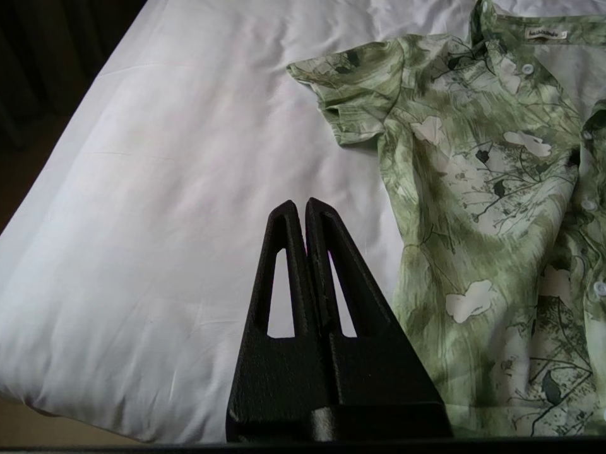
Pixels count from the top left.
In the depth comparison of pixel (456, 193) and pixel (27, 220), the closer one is pixel (27, 220).
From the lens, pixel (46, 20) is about 115.0 cm away.
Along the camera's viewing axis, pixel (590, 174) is 45.7 cm out.
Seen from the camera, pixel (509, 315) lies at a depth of 33.2 cm.
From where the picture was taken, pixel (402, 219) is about 36.8 cm away.
